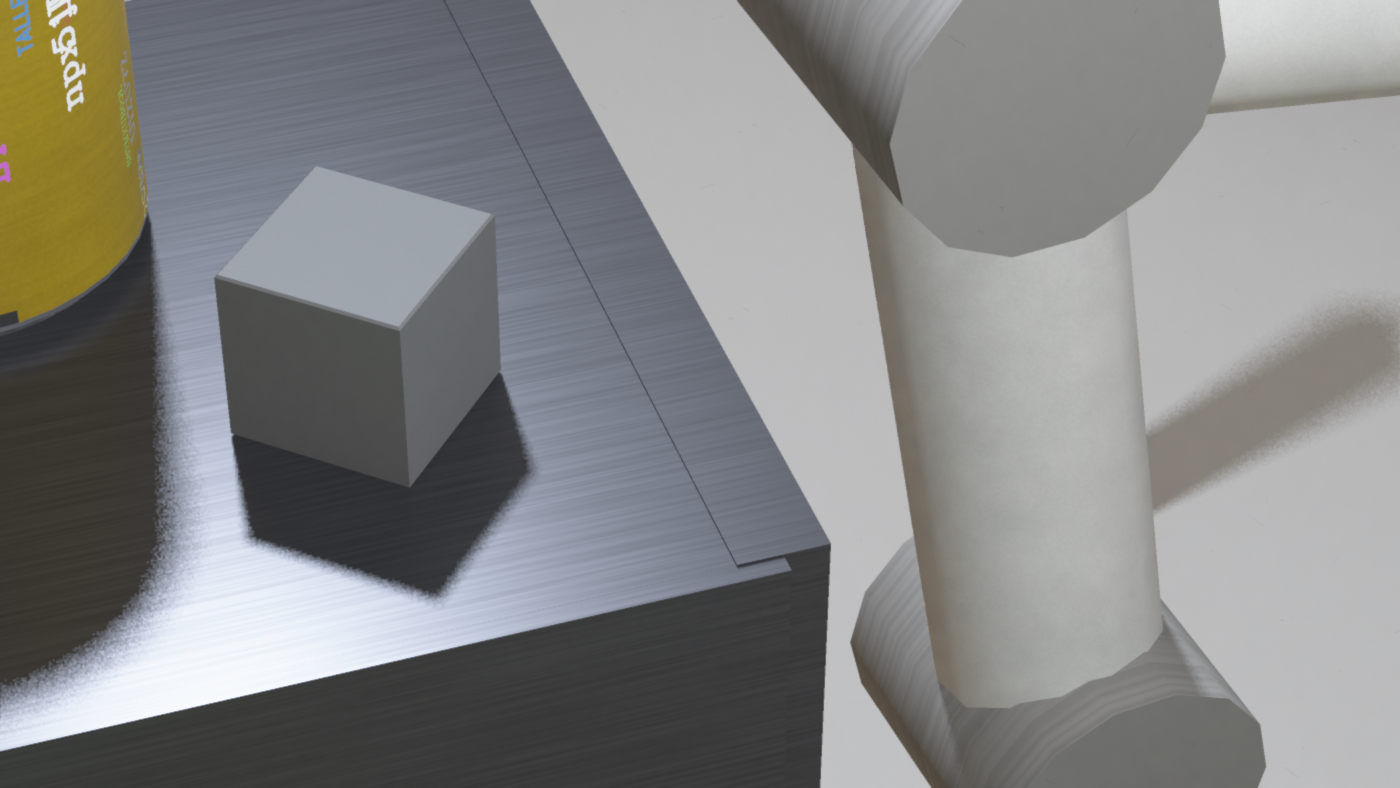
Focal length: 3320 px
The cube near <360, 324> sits 2 ft from the camera.
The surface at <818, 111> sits 9 ft from the camera.
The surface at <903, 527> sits 7 ft from the camera.
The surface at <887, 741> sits 7 ft from the camera.
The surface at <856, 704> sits 7 ft from the camera.
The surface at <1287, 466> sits 8 ft from the camera.
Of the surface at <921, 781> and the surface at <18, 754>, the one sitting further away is the surface at <921, 781>.
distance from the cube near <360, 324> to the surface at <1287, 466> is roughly 6 ft
